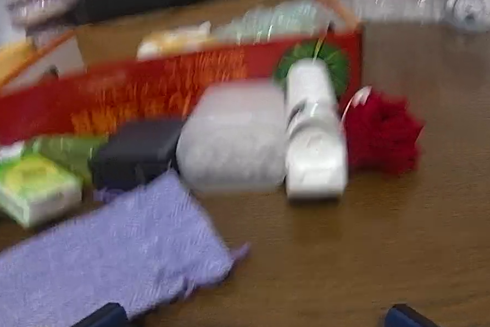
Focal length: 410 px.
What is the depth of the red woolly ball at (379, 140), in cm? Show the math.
Physical span ~ 4.8 cm
Opposite edges: (376, 171), (385, 94)
Span in the image = sqrt((385 - 376)**2 + (171 - 94)**2) = 78 px
Depth = focal length * physical span / span in the image = 410 * 4.8 / 78 = 25.2 cm
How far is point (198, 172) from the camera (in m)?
0.25
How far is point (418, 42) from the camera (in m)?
0.48
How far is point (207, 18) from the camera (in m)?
0.46
